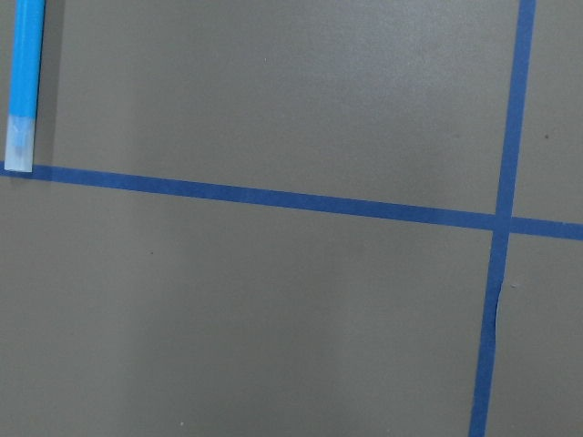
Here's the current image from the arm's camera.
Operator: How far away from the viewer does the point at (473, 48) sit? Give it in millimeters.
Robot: approximately 265 millimeters
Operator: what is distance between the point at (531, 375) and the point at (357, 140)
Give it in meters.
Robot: approximately 0.184 meters
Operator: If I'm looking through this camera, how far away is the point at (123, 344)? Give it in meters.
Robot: approximately 0.278 meters
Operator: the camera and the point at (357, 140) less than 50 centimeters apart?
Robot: yes
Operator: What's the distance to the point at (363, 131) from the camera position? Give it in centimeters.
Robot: approximately 26.9 centimeters
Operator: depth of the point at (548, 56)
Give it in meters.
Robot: approximately 0.263 meters
